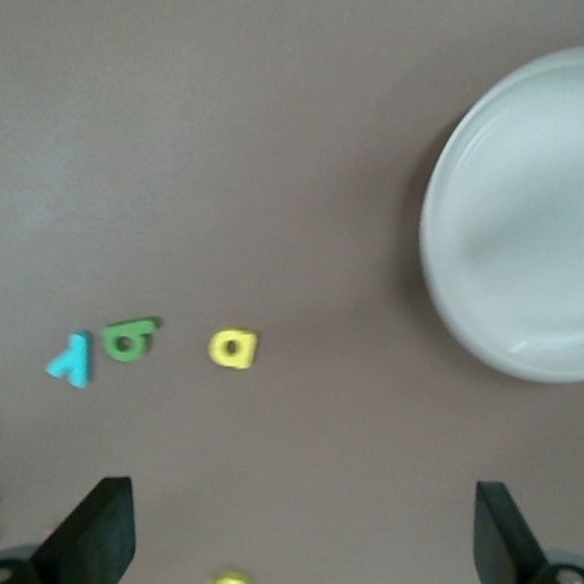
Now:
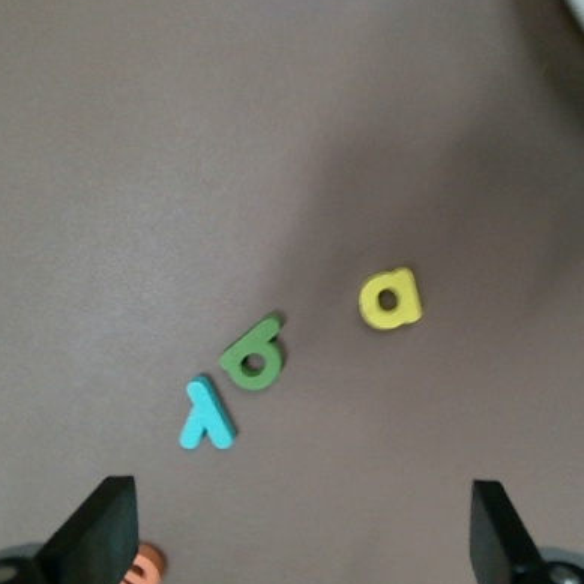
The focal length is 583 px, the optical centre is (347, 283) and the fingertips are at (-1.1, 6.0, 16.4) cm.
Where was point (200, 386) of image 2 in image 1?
[81, 339]
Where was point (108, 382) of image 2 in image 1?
[17, 303]
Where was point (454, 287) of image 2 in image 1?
[277, 359]
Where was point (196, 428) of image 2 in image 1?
[63, 364]
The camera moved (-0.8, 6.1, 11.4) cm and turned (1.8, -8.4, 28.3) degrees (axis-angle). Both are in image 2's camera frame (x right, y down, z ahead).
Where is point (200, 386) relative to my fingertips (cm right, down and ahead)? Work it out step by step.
Match in image 1: (81, 339)
Lens distortion: small
Corrected for the turn = (81, 339) rotated by (-1.8, 8.4, -28.3) degrees = (233, 448)
Shift in y = 448 - 386 = 62 px
Pixels from centre = 448 - 283 = 165 px
Depth = (focal length * move down - pixels from centre * move ahead) / shift = (583 * 6.1 - 165 * 11.4) / 62 = (3556.3 - 1881) / 62 = 1675.3 / 62 = 27.0 cm
Right of the camera = (x - centre x) * depth / focal length = (200 - 347) * 27.0 / 583 = -6.8 cm
Down from the camera = (y - centre y) * depth / focal length = (386 - 283) * 27.0 / 583 = 4.8 cm
Offset = (right, down, depth) - fingertips = (-6.8, 4.8, 27.0) - (-1.1, 6.0, 16.4) = (-5.7, -1.2, 10.6) cm
If I closed now, would that point be between the fingertips? no
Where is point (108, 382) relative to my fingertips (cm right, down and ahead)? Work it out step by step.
Match in image 1: (17, 303)
Lens distortion: small
Corrected for the turn = (17, 303) rotated by (-1.8, 8.4, -28.3) degrees = (167, 444)
Shift in y = 444 - 382 = 62 px
Pixels from centre = 444 - 283 = 161 px
Depth = (focal length * move down - pixels from centre * move ahead) / shift = (583 * 6.1 - 161 * 11.4) / 62 = (3556.3 - 1835.4) / 62 = 1720.9 / 62 = 27.8 cm
Right of the camera = (x - centre x) * depth / focal length = (108 - 347) * 27.8 / 583 = -11.4 cm
Down from the camera = (y - centre y) * depth / focal length = (382 - 283) * 27.8 / 583 = 4.7 cm
Offset = (right, down, depth) - fingertips = (-11.4, 4.7, 27.8) - (-1.1, 6.0, 16.4) = (-10.3, -1.3, 11.4) cm
If I closed now, would that point be between the fingertips? no
